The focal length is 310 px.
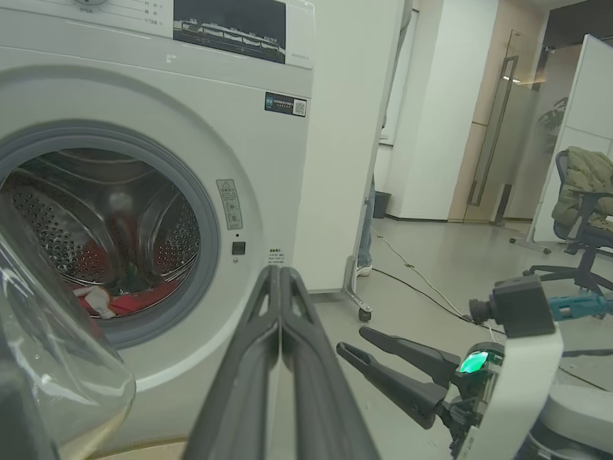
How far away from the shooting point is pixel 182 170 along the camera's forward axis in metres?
0.41

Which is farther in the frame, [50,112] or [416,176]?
[416,176]

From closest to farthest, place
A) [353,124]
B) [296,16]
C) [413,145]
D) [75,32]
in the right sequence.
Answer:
[75,32]
[296,16]
[353,124]
[413,145]

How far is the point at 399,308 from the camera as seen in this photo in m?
1.41

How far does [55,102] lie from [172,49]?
147mm

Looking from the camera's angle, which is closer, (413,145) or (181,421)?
(181,421)

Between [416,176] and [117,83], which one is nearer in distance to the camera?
[117,83]

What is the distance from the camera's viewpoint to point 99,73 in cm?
33.3

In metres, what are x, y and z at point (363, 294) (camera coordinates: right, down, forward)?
(0.275, 0.316, 1.499)

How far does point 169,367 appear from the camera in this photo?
1.567 feet

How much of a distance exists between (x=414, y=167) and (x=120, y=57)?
311.7 centimetres

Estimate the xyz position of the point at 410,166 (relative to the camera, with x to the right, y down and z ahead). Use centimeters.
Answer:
(101.7, -61.5, 314.0)

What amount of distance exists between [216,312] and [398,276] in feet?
4.85

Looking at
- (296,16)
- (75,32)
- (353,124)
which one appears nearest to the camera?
(75,32)

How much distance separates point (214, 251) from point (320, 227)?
767 millimetres

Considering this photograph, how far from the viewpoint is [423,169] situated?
320.3 centimetres

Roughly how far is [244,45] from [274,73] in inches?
1.98

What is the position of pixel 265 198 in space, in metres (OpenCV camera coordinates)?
(-0.060, -0.045, 0.458)

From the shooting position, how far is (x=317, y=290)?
129.5cm

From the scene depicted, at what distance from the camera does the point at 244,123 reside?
41.5 centimetres

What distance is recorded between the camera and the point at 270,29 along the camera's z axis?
1.308ft

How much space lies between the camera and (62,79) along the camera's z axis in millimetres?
325

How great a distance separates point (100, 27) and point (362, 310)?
1.17m
